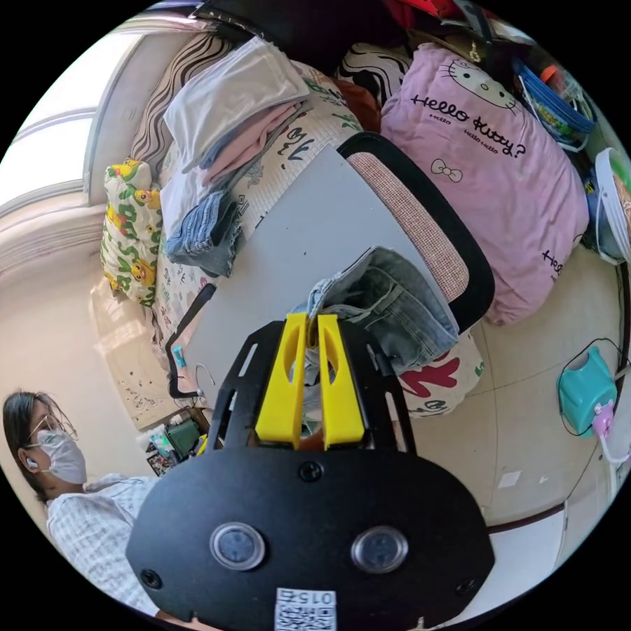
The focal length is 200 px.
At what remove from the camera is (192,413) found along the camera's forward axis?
135.6 cm

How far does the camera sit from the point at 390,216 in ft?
0.903

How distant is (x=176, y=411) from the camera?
1375 millimetres

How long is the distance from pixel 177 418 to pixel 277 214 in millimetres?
1797

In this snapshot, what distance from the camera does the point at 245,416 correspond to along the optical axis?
0.203 feet

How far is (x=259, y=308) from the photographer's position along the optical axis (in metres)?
0.512

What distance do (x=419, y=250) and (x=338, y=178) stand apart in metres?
0.185

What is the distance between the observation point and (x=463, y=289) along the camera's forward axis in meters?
0.258

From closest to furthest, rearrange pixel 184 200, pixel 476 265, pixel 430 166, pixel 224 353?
pixel 476 265 < pixel 430 166 < pixel 184 200 < pixel 224 353

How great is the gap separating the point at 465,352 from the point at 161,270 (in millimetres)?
1422

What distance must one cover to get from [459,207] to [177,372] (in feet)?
5.737

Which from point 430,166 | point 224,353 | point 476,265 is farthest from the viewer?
point 224,353

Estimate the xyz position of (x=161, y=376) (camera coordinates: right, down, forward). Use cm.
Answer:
(-139.7, 54.4, 141.5)

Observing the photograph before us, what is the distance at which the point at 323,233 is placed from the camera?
34.8cm

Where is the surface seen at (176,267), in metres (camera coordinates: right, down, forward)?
(-0.673, -0.236, 0.801)

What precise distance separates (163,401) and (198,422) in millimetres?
399

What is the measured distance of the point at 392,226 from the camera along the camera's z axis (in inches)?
10.92

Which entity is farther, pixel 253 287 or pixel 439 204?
pixel 253 287

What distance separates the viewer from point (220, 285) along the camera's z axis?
23.52 inches

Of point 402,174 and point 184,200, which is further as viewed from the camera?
point 184,200

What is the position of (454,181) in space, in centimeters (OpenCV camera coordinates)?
(35.5, -34.0, 36.0)

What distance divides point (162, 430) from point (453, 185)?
2203 millimetres

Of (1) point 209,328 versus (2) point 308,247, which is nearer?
(2) point 308,247
